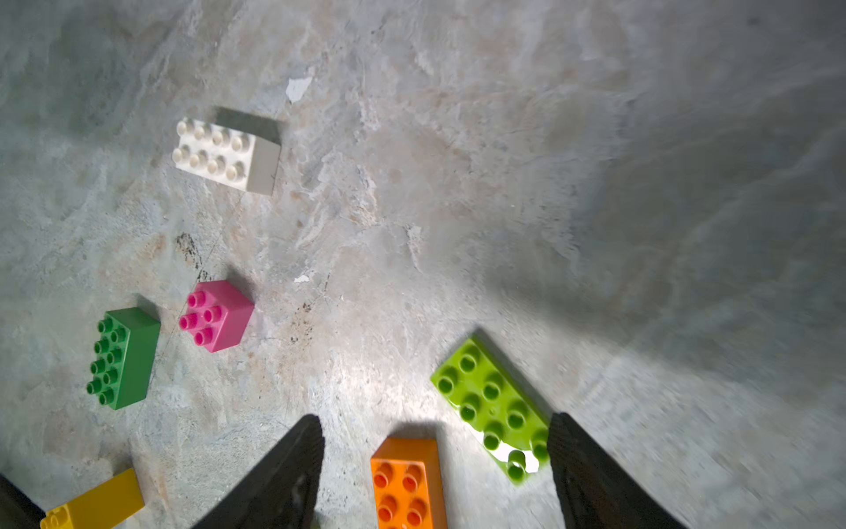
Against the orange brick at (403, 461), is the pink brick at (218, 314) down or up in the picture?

Up

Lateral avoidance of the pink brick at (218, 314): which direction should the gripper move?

Right

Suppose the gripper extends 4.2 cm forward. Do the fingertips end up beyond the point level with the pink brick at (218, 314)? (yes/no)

No

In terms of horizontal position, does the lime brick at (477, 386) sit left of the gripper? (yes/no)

No

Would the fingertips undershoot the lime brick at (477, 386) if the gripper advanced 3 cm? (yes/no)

Yes

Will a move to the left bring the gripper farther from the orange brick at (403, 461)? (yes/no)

No

